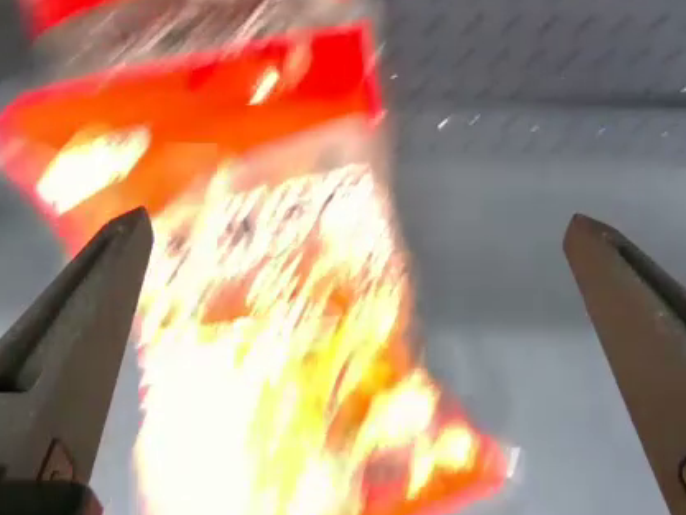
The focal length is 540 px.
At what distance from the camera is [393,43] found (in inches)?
13.62

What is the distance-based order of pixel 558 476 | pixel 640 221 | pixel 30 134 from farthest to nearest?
1. pixel 640 221
2. pixel 558 476
3. pixel 30 134

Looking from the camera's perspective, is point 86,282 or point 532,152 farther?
point 532,152

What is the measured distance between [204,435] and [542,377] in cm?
20.9

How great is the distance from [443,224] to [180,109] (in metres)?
0.212

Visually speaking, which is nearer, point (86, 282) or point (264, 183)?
point (86, 282)

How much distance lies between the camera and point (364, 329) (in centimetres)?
26.7

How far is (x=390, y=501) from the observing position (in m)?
0.261

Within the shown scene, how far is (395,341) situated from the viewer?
276mm

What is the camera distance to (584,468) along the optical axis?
1.009 feet

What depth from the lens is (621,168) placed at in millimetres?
436

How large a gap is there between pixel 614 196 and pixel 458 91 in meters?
0.150

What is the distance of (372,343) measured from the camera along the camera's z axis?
0.268 metres

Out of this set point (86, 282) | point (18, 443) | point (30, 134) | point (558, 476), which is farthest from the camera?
point (558, 476)

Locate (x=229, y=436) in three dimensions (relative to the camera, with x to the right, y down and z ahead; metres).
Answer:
(-0.051, 0.080, 0.237)

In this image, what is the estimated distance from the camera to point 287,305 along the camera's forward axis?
9.93 inches

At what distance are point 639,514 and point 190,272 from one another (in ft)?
0.894

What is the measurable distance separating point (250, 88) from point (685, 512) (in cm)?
22.4

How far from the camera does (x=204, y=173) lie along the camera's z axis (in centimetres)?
24.8

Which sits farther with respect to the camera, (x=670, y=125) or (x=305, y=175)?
(x=670, y=125)

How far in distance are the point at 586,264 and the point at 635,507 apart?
0.252 metres

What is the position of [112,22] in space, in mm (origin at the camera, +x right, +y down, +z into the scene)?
(-115, -117, 258)

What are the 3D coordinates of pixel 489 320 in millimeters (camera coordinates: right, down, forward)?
(94, 41, 353)
